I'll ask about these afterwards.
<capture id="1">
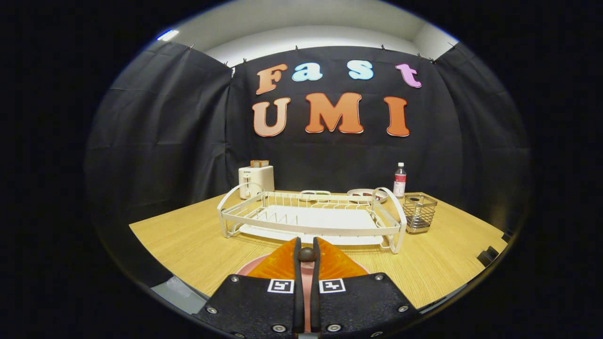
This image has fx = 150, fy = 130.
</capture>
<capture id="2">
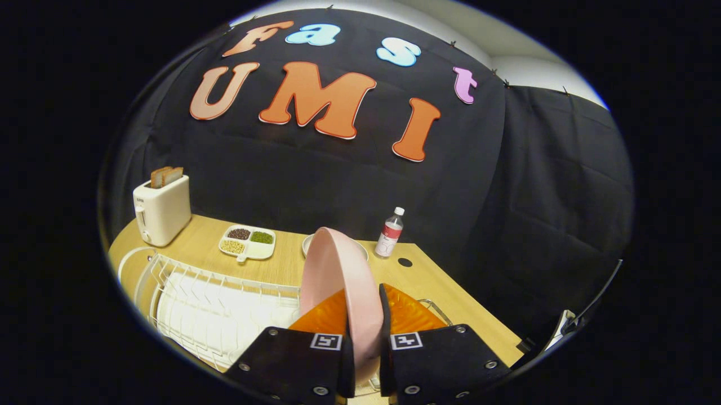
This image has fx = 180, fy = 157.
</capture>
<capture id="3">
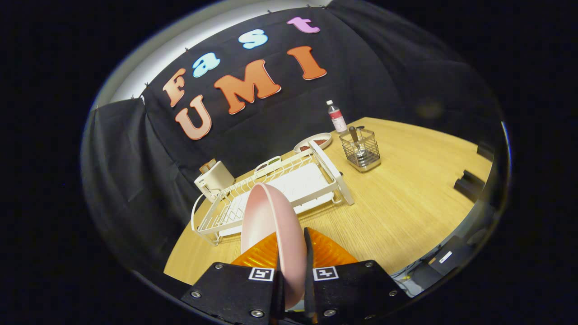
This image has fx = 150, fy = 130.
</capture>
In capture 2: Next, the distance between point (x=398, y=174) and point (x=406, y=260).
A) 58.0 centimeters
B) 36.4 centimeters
B
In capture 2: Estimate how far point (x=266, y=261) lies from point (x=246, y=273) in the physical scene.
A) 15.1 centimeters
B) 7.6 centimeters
B
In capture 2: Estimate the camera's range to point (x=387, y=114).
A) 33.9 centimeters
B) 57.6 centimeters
B
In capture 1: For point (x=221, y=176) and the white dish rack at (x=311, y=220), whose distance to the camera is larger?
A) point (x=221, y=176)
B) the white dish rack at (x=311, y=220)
A
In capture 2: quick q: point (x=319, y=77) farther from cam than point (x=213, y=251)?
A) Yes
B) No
A
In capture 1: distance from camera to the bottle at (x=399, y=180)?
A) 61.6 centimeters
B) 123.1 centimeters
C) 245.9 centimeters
A
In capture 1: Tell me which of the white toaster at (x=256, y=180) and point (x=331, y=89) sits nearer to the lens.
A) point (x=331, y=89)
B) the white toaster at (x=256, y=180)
B
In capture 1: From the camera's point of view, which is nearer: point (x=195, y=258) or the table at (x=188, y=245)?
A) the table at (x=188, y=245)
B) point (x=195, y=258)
B
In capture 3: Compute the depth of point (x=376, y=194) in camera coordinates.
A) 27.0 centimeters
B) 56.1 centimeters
A
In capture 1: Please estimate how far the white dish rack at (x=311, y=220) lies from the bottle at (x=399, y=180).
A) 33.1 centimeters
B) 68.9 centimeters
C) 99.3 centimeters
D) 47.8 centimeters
D
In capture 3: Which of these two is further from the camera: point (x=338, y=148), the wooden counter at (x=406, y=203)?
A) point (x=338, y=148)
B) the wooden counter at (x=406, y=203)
A
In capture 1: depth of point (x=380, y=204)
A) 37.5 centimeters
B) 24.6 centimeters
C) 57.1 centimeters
A
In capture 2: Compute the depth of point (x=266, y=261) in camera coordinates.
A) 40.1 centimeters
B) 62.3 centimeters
A
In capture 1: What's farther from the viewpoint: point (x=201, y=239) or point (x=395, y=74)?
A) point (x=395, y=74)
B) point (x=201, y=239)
A
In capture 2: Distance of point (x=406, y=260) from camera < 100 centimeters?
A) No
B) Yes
B
